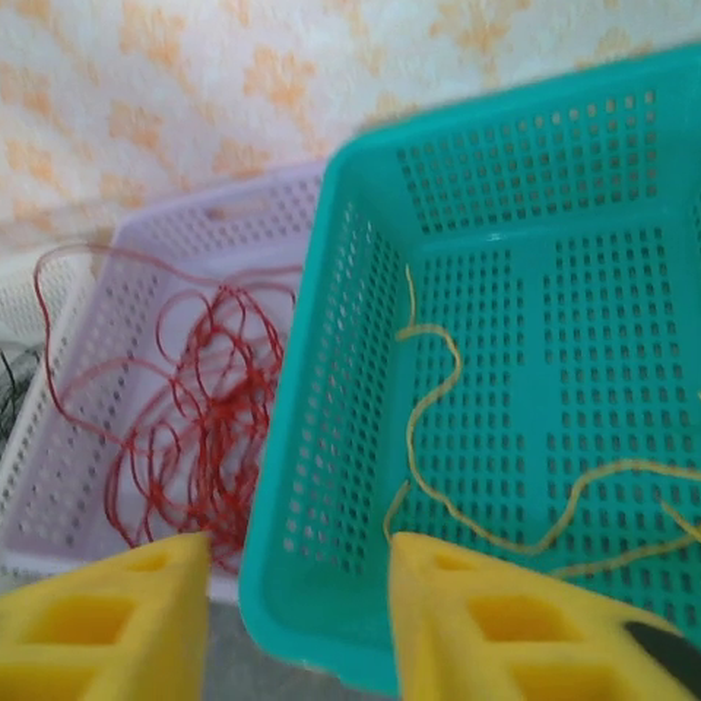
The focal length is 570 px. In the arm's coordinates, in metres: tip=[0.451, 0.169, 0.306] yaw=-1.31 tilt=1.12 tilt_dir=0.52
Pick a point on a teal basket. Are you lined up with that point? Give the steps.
Teal basket: at (571, 218)
Where the gripper would land if lowered straight down: (548, 680)
Gap right in the picture ≈ 0.087 m
Gap up in the picture ≈ 0.290 m
Picture right, in the arm's axes = (cos(yaw), sin(yaw)) = (cos(-1.31), sin(-1.31)) = (0.258, -0.966)
Picture up, in the arm's axes = (-sin(yaw), cos(yaw)) = (0.966, 0.258)
Move = gap right × picture right + gap up × picture up = 0.087 × (0.258, -0.966) + 0.290 × (0.966, 0.258) = (0.303, -0.009) m
Target = tip + move = (0.451, 0.169) + (0.303, -0.009) = (0.754, 0.160) m
Length of the move = √(0.303² + (-0.009)²) = 0.303 m
Lined up (within 0.02 m)? 0.303 ≥ 0.02, so no
